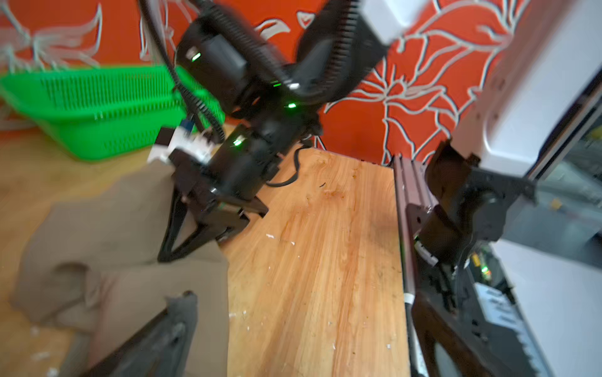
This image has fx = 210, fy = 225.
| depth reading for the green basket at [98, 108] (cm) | 31.9 |
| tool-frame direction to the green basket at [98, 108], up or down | up |
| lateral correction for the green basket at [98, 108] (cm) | 31.3 left |
